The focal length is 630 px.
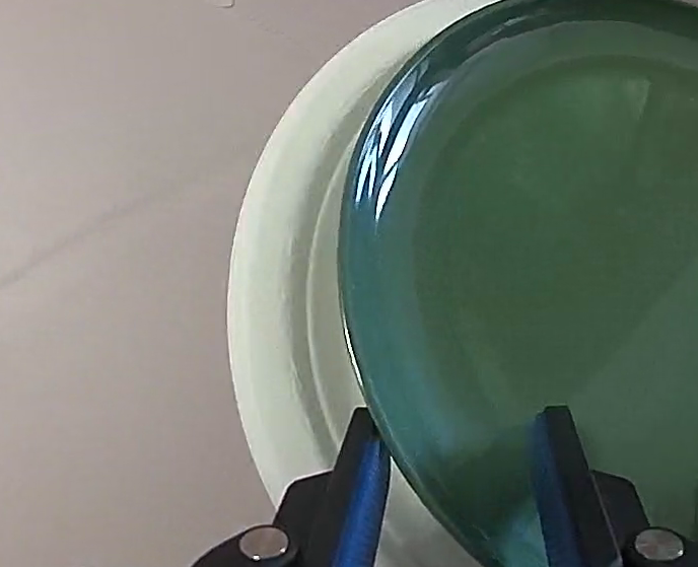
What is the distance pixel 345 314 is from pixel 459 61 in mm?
68

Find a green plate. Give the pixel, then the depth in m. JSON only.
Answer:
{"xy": [642, 273], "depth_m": 0.136}

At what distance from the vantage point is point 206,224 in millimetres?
173

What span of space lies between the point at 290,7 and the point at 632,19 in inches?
4.36

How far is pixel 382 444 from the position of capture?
0.11 meters

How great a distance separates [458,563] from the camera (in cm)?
12.9

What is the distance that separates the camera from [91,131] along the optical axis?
179mm

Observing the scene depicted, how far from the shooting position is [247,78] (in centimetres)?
18.7

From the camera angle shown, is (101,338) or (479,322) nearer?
(479,322)

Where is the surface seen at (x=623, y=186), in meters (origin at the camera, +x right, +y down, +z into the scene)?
(0.067, -0.024, 0.142)

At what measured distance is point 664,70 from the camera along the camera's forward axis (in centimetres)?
14.9

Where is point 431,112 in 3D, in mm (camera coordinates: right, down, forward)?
(19, -40, 141)

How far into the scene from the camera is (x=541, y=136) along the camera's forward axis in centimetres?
14.3

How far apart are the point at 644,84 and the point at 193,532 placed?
167 mm

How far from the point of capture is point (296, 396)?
0.462 feet

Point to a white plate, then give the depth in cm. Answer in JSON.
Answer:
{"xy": [287, 253], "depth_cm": 15.0}

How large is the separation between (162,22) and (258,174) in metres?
0.08
